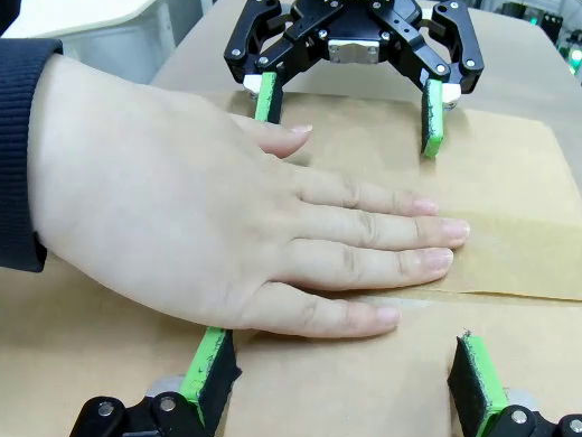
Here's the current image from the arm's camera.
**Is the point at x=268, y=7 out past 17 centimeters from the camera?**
Yes.

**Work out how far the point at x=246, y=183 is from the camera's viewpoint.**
13.4 centimeters.

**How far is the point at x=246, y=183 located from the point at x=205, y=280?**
3.5 centimeters.

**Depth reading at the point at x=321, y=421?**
11.7 centimeters.

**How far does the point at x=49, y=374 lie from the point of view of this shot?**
13.5 centimeters.

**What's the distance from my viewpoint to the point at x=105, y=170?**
10.9 centimeters.

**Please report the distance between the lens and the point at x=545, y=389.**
11.8 centimeters.

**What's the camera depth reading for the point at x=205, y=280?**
12.1 centimeters.

